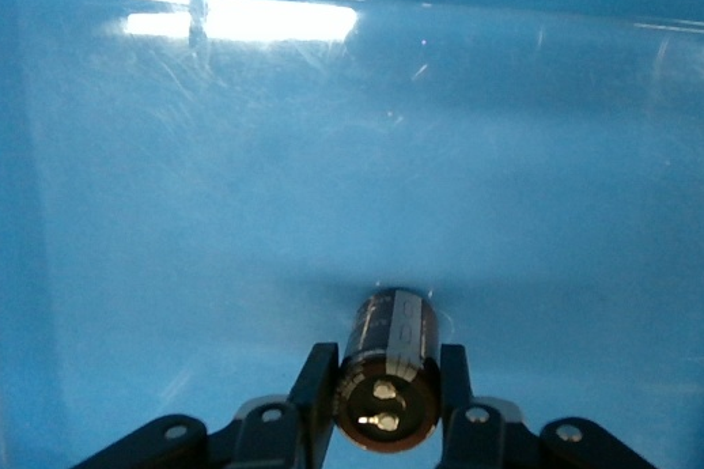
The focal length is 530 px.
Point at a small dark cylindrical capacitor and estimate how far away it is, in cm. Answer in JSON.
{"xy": [386, 409], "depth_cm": 14.0}
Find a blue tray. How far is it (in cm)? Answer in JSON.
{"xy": [275, 99], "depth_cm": 16.8}
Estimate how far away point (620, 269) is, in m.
0.177
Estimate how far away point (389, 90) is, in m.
0.165
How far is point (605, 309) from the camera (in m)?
0.181
